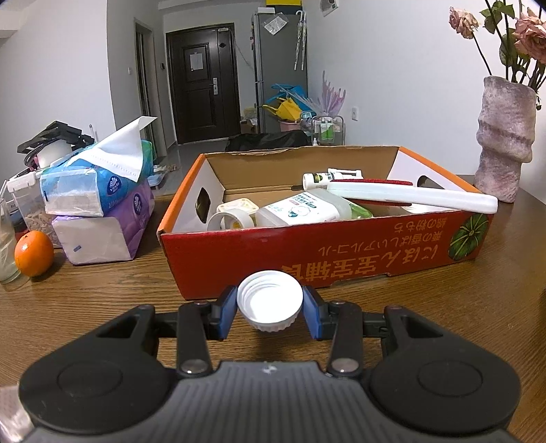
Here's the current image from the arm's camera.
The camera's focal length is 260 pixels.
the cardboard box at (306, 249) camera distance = 19.2 cm
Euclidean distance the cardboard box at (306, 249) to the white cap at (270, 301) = 6.1 cm
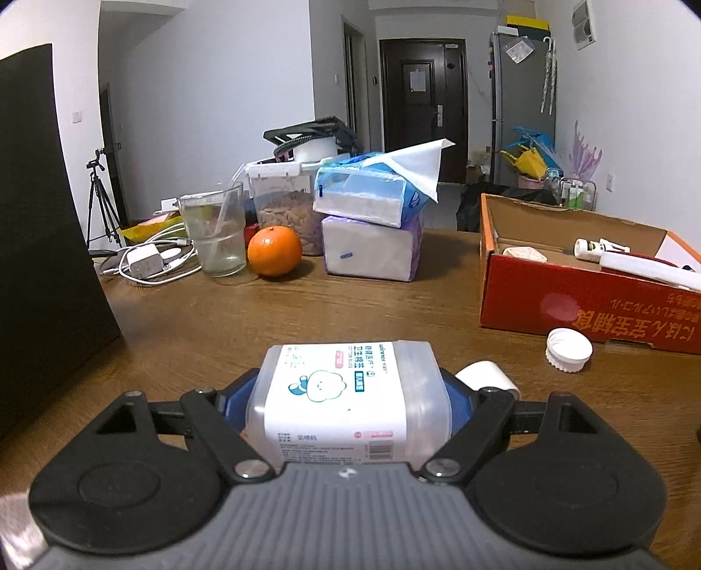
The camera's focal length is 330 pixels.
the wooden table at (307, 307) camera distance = 32.3 cm
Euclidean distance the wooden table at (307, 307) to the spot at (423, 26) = 473.3 cm
